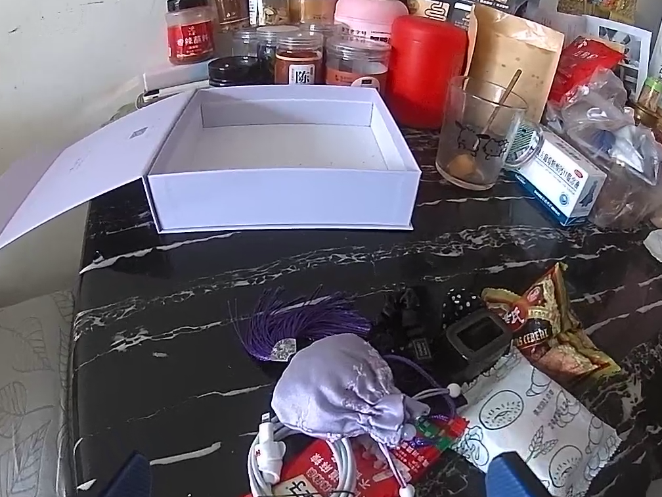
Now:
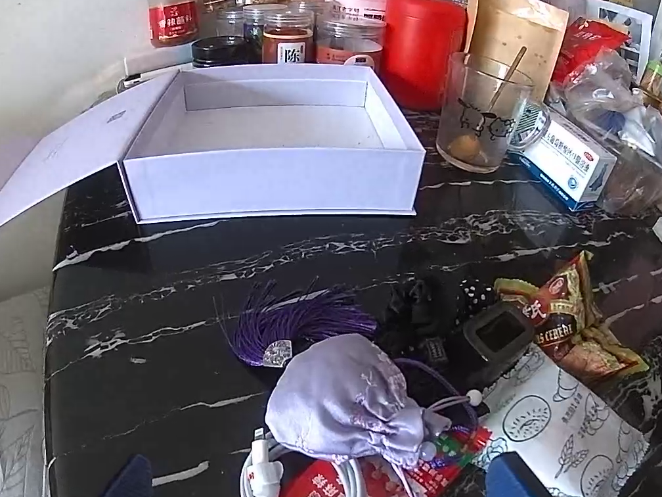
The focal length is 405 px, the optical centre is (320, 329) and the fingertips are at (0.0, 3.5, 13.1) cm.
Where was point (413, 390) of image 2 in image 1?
[399, 382]
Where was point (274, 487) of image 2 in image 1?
[277, 462]
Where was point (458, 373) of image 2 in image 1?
[442, 370]
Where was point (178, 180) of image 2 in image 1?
[198, 195]
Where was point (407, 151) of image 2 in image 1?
[405, 171]
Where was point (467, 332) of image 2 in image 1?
[450, 334]
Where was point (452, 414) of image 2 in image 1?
[433, 403]
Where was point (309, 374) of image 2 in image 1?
[309, 366]
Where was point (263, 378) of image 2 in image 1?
[271, 371]
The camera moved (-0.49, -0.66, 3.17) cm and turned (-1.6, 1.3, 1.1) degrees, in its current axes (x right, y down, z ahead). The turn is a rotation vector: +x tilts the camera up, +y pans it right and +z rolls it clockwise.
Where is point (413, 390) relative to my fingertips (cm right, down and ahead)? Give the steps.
Same point in image 1: (399, 382)
Lens distortion: small
With the camera's turn undone = (399, 382) rotated by (1.6, -1.3, -1.1) degrees = (390, 369)
Shift in x = 390 − 413 = -23 px
Pixels from centre = 390 − 320 = 70 px
Depth = (focal length × move right − pixels from centre × move ahead) ÷ shift = (405 × (-0.49) − 70 × 3.17) ÷ (-23) = (-198.45 − 221.9) ÷ (-23) = -420.35 ÷ (-23) = 18.3 cm
Right of the camera ≈ 4.3 cm
Down from the camera ≈ 2.9 cm
Offset = (right, down, depth) − fingertips = (4.3, 2.9, 18.3) − (0.0, 3.5, 13.1) = (4.3, -0.6, 5.2) cm
Would the fingertips close on that exact spot? no
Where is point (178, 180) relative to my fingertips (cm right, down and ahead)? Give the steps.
Same point in image 1: (198, 195)
Lens distortion: too large to triangulate
Estimated depth ≈ 27.1 cm
Right of the camera ≈ -10.4 cm
Down from the camera ≈ -11.0 cm
Offset = (right, down, depth) − fingertips = (-10.4, -11.0, 27.1) − (0.0, 3.5, 13.1) = (-10.4, -14.5, 14.0) cm
Would the fingertips close on that exact spot? no
